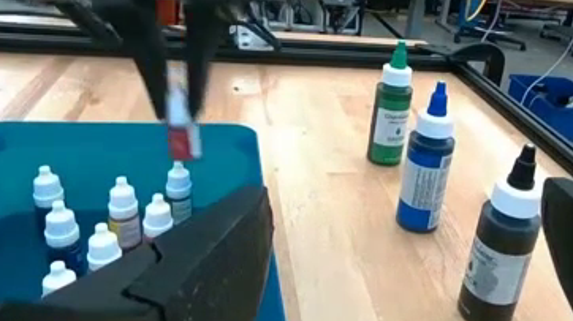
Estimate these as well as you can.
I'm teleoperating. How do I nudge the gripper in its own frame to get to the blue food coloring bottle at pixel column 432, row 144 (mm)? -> Right by 43 mm, then down by 101 mm, then forward by 251 mm
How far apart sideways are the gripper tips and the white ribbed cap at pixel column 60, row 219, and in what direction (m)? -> Left by 0.190 m
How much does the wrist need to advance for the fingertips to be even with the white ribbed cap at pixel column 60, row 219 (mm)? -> Approx. 167 mm
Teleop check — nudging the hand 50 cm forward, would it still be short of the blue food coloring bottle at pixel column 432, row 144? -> No
